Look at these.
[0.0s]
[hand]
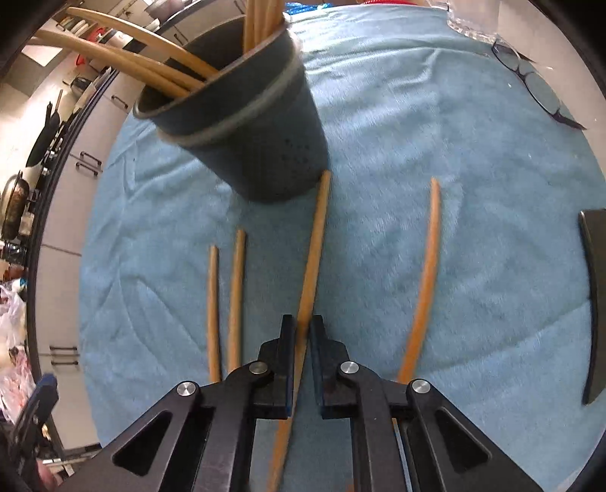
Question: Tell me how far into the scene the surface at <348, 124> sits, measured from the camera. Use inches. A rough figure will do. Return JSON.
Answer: {"result_in": 6}

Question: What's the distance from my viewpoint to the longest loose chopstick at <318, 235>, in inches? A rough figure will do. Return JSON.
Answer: {"result_in": 5}

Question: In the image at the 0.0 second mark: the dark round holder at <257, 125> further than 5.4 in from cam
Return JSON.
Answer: {"result": false}

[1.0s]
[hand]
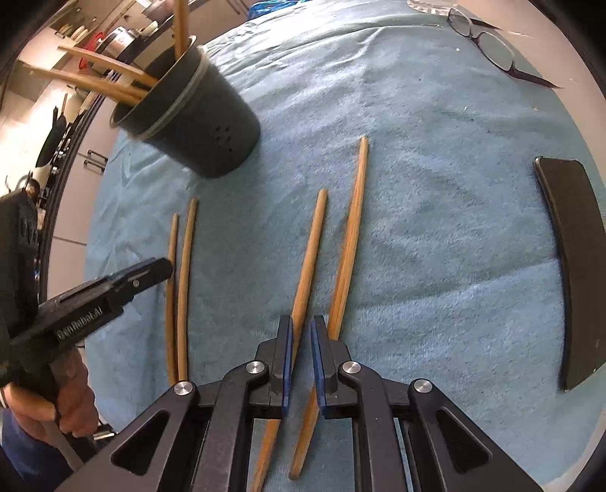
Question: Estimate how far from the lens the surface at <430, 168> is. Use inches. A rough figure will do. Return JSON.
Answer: {"result_in": 5}

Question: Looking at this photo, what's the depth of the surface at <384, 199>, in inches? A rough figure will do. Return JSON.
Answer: {"result_in": 5}

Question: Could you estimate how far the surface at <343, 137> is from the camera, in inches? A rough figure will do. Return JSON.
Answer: {"result_in": 6}

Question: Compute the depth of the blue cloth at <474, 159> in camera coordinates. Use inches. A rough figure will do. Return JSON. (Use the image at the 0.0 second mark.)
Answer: {"result_in": 4}

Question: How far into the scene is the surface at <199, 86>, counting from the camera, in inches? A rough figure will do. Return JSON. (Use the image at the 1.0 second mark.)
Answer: {"result_in": 4}

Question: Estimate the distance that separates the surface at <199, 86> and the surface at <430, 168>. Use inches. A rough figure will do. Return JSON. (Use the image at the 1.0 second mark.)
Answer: {"result_in": 6}

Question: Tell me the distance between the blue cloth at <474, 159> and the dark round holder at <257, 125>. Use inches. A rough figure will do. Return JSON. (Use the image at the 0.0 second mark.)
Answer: {"result_in": 6}

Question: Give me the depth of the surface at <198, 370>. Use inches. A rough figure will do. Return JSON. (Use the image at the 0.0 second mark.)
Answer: {"result_in": 6}

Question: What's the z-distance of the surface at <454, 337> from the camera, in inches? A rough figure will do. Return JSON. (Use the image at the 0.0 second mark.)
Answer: {"result_in": 4}

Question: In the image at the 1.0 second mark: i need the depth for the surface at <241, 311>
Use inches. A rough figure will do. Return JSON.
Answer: {"result_in": 6}

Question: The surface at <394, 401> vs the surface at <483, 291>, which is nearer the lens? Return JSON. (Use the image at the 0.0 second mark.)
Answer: {"result": "surface at <394, 401>"}

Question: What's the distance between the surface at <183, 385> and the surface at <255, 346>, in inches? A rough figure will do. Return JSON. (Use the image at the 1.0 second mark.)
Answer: {"result_in": 3}

